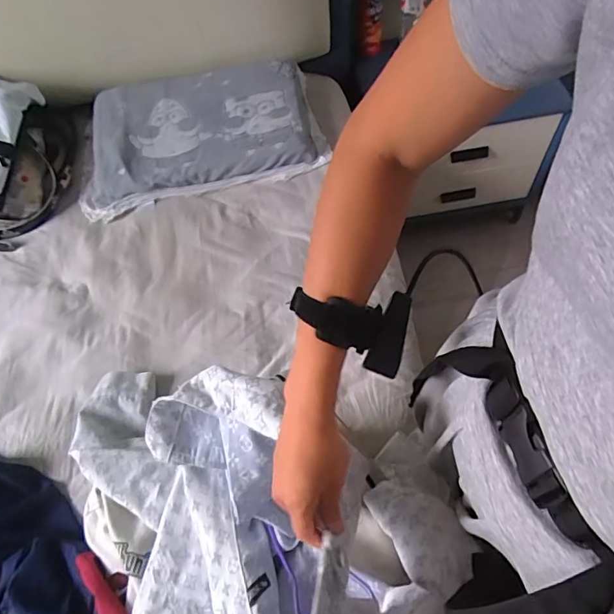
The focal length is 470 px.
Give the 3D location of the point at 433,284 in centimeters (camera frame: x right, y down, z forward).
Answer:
(40.4, -7.1, 150.3)

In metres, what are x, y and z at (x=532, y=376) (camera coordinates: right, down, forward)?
(0.131, 0.040, 0.273)

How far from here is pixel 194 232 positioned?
3.474ft

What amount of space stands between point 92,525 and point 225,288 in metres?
0.481

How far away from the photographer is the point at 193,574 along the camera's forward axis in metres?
0.588

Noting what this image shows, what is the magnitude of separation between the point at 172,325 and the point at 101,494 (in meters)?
0.349

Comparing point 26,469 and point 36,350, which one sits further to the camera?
point 36,350

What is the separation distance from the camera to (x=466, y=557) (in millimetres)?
457

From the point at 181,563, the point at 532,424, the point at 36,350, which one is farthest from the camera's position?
the point at 36,350

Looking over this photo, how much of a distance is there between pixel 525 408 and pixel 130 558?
57.7 cm

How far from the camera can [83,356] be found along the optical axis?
91.8 cm

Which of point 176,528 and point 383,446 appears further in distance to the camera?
point 383,446

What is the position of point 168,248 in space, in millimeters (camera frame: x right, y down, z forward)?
(-302, -128, 1049)

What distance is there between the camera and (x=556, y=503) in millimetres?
277

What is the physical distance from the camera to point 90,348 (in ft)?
3.012

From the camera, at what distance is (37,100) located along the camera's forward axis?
3.815 ft

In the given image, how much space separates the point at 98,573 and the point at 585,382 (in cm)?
68.5

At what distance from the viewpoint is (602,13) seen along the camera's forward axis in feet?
0.556

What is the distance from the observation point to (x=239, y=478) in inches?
20.85

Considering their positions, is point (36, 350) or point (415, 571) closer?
point (415, 571)

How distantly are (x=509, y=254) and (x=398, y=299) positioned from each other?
1317 mm

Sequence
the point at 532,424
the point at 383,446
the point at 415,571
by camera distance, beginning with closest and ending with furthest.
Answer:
the point at 532,424 → the point at 415,571 → the point at 383,446

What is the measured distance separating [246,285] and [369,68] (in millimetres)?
815
